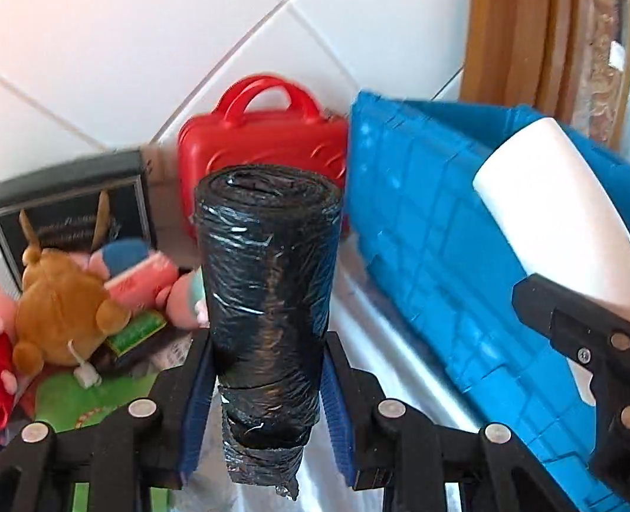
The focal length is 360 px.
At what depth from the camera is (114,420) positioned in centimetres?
6.6

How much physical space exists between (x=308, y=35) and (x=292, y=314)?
25.79 inches

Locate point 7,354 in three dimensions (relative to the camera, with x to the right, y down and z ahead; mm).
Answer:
(-293, 101, 249)

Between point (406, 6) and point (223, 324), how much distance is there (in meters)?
0.795

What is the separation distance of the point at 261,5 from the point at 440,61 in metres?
0.451

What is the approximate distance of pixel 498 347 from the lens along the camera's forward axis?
0.981 ft

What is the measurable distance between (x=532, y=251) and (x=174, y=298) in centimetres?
42.6

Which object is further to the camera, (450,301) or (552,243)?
(450,301)

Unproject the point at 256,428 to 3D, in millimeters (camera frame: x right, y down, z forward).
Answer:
(-19, 60, 116)

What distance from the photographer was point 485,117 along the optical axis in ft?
1.868

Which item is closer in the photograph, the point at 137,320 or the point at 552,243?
the point at 552,243

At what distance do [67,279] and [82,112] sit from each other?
1.131 feet

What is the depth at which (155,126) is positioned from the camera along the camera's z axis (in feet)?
1.865

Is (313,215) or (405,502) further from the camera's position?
(313,215)

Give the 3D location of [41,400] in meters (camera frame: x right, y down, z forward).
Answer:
(-0.288, 0.161, 0.287)

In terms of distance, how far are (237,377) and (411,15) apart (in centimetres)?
80.6

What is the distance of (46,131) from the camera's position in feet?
1.550

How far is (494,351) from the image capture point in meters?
0.306

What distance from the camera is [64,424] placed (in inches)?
10.60

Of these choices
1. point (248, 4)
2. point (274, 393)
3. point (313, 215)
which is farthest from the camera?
point (248, 4)

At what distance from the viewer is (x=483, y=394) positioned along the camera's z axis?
329 millimetres

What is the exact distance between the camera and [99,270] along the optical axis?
436mm

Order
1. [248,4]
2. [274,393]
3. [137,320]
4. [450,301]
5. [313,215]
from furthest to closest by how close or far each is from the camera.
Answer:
[248,4]
[137,320]
[450,301]
[274,393]
[313,215]
